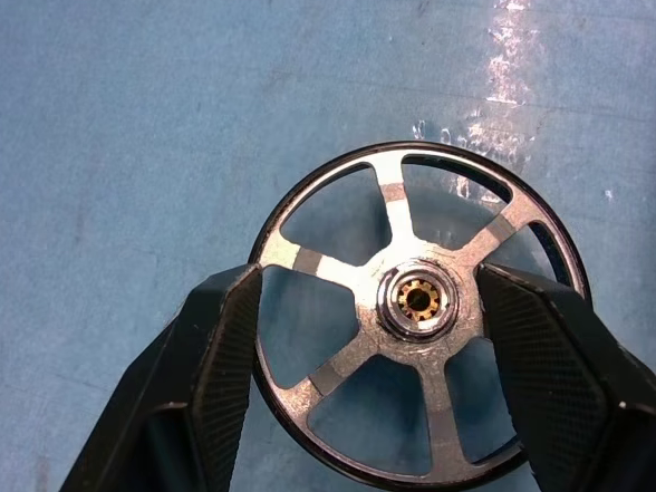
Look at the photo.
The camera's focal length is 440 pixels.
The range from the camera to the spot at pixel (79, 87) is 177 millimetres.
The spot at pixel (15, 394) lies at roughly 153 millimetres from the camera.
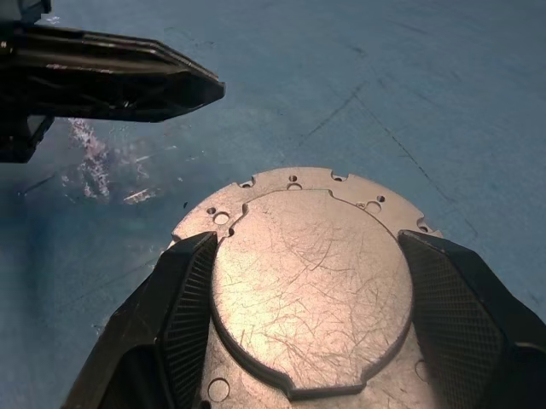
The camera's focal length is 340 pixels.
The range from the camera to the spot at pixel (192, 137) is 183 millimetres.
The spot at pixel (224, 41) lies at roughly 242 millimetres from the camera.
